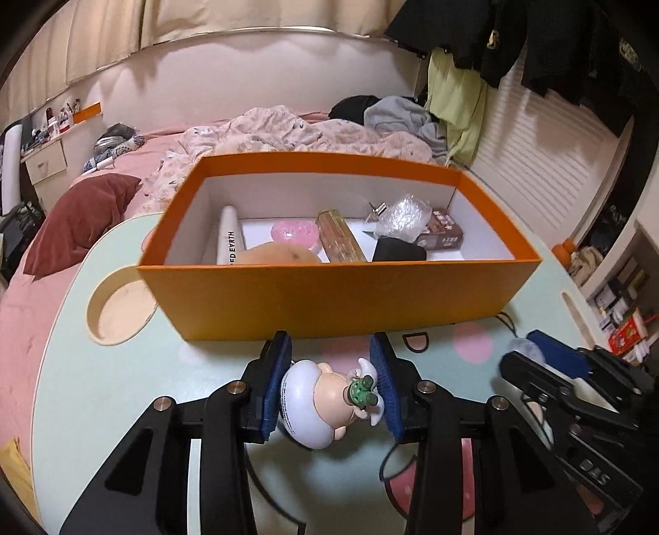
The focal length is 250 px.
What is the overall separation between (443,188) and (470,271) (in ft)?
0.456

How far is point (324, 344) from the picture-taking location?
15.2 centimetres

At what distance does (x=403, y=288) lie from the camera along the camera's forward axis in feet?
0.409

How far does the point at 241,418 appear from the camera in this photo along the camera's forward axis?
0.216 feet

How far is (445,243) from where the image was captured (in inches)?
8.63

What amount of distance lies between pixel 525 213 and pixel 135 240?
3.265 ft

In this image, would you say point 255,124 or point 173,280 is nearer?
point 173,280

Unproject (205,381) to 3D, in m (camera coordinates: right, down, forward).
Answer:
(-0.073, 0.062, 0.126)

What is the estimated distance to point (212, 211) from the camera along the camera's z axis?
0.207 meters

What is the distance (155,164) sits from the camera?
80.2 cm

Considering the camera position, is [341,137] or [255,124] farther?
[341,137]

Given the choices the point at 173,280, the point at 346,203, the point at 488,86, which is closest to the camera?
the point at 173,280

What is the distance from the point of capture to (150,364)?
0.125m

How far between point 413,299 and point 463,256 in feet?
0.403

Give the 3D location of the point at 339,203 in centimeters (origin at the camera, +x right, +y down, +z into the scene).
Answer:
(0.9, -6.6, 22.7)

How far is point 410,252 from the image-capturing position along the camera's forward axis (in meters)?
0.178

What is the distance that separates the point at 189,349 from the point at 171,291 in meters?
0.053
